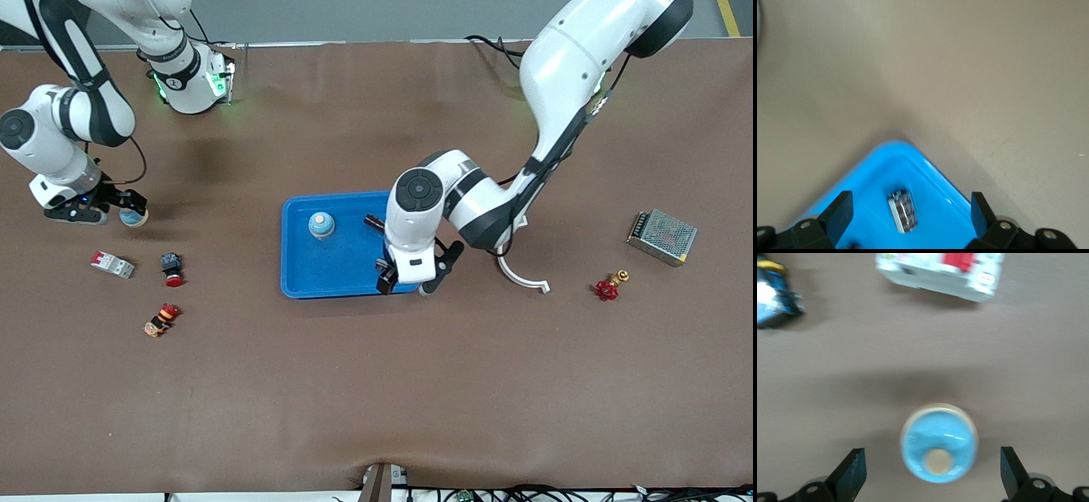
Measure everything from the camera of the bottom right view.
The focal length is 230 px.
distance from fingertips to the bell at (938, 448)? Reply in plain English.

Straight-line range from the fingertips to the bell at (938, 448): 0.2 in.

